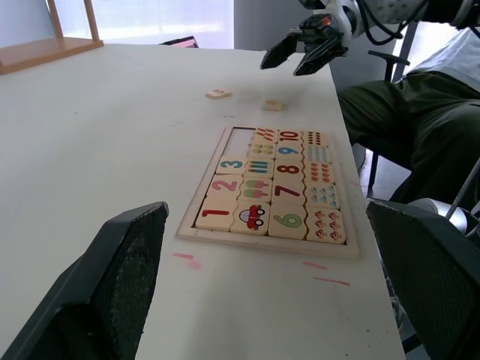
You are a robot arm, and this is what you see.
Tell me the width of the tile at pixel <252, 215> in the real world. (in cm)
To fit around the tile at pixel <252, 215>, the fingers should spread 2.7 centimeters.
